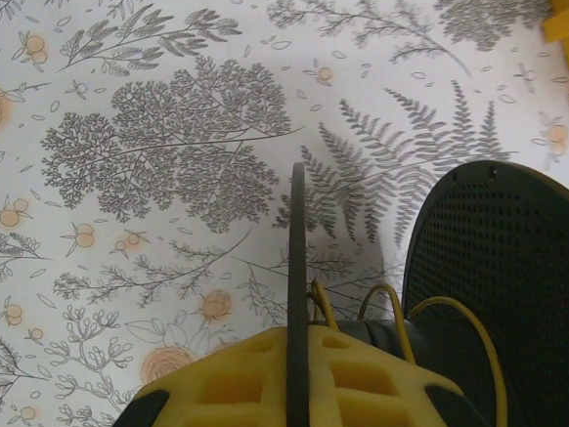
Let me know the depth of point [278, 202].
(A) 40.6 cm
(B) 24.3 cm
B
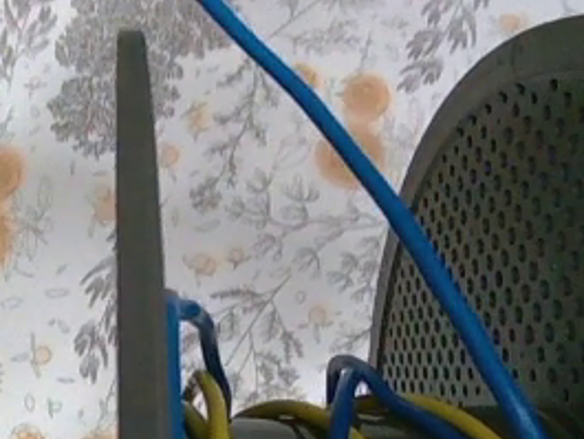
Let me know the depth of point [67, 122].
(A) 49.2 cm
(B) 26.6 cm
A
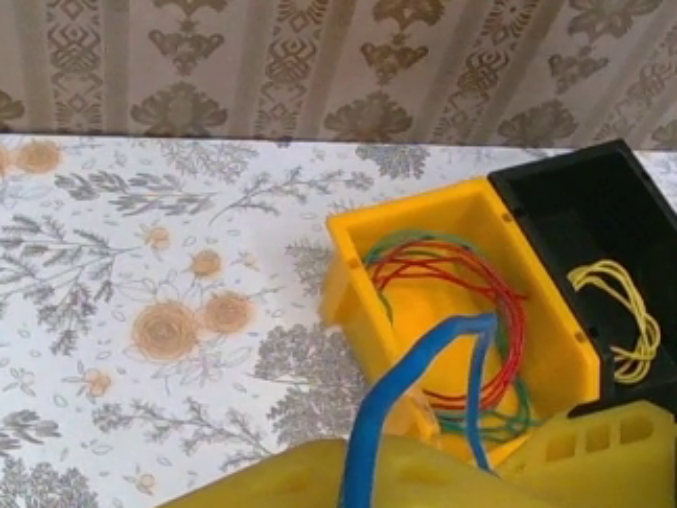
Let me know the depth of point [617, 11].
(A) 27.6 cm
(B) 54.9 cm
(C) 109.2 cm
B
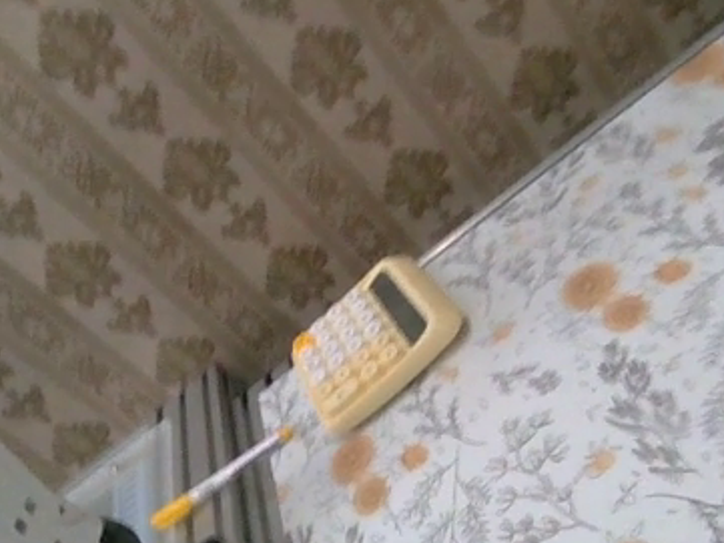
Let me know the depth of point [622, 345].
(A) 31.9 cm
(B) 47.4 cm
B
